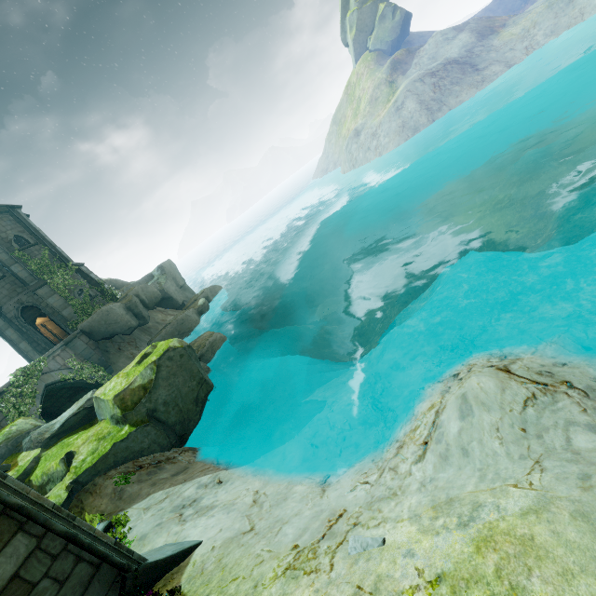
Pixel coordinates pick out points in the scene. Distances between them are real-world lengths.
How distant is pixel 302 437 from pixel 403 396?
276 centimetres

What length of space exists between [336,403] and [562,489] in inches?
214

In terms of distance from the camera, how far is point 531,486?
325 cm

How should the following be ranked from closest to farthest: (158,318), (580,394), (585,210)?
(580,394) < (585,210) < (158,318)

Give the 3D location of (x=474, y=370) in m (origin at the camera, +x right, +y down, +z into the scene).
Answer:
(3.07, 1.26, 5.19)

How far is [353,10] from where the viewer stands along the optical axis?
5125 cm

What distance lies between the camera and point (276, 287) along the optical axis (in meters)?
40.0

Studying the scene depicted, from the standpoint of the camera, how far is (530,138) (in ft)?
74.7

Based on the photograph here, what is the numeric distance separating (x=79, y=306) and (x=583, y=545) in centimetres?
2699

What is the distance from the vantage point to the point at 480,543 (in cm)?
290

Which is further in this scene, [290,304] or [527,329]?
[290,304]

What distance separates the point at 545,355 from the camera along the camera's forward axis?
517cm

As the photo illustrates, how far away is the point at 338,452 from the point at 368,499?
6.81 ft

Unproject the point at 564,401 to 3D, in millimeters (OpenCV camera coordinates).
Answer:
(3641, 1417, 4066)

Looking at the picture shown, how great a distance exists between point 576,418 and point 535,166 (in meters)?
22.3

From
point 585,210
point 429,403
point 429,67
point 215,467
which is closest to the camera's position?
point 429,403

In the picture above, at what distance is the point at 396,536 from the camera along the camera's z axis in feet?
11.8

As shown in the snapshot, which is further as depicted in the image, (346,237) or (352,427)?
(346,237)

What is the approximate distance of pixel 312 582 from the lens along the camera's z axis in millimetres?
3482

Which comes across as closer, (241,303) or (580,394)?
(580,394)

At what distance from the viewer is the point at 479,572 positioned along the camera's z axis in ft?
8.77

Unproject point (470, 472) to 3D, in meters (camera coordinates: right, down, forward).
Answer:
(2.34, 2.36, 4.04)

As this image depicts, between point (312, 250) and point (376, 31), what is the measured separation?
132ft
